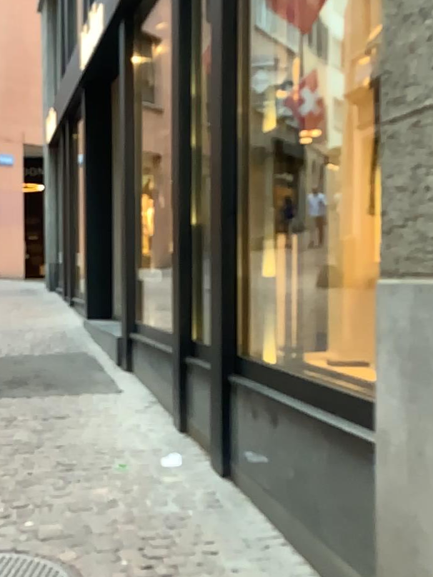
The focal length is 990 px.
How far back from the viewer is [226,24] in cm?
485

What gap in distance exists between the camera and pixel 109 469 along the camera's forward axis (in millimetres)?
4906

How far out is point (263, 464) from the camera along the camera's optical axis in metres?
4.18

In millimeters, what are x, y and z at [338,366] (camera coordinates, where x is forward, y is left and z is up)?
(4930, -599, -385)

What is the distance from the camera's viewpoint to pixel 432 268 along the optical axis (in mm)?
2370

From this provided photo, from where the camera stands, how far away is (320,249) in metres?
5.04

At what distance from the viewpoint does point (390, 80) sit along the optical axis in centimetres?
252

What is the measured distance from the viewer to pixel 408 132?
2.47m

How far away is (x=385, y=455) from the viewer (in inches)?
103

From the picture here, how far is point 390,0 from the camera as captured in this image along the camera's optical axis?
2515 millimetres
